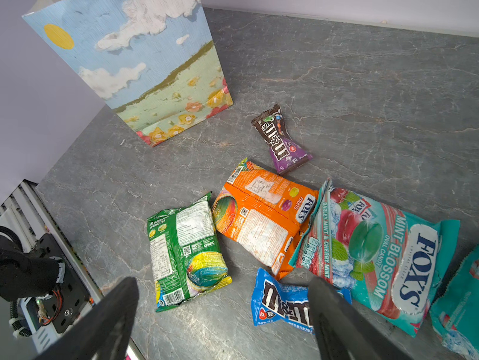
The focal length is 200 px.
**Question:** Suppose the orange pouch at <264, 214> and the green pouch at <186, 252> switched positions. On which side of the orange pouch at <264, 214> would the green pouch at <186, 252> then be, right or left?
**Answer:** Right.

**Question:** Is this statement false or true: the green pouch at <186, 252> is not to the right of the orange pouch at <264, 214>?
**Answer:** True.

